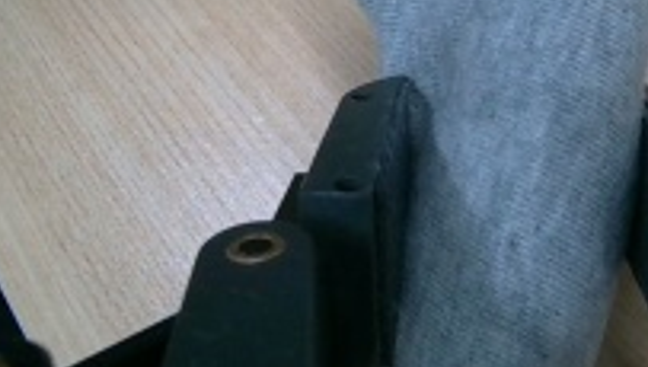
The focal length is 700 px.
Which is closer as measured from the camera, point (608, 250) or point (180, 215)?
point (608, 250)

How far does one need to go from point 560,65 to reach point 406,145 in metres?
0.022

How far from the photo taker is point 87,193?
6.07 inches

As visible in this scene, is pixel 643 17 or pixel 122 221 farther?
pixel 122 221

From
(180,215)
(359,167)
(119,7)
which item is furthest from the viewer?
(119,7)

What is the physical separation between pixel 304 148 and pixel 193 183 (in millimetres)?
24

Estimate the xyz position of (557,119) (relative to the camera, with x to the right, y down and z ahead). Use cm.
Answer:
(2.7, -0.7, 7.7)

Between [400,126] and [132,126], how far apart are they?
8.3 centimetres

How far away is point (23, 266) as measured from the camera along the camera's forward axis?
0.156 meters

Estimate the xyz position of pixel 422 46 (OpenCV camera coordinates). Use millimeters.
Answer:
(13, -18, 88)

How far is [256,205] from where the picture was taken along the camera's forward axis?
5.39 inches

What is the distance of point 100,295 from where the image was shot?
0.146 m

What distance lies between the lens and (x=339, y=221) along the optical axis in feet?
0.235

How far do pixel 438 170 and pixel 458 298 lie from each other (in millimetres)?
16

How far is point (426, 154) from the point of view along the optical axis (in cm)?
8.8

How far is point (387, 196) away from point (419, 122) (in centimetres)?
1.7

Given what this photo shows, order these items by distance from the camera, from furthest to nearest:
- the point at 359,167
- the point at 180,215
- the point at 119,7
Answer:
the point at 119,7 → the point at 180,215 → the point at 359,167

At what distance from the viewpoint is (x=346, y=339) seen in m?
0.076

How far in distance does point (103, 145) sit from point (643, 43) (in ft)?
0.378

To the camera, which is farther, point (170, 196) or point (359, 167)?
point (170, 196)

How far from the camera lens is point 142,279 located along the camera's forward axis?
0.143 meters

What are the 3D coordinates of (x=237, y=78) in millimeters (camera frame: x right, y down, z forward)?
(-17, -22, 146)

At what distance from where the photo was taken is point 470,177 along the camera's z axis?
0.082 metres
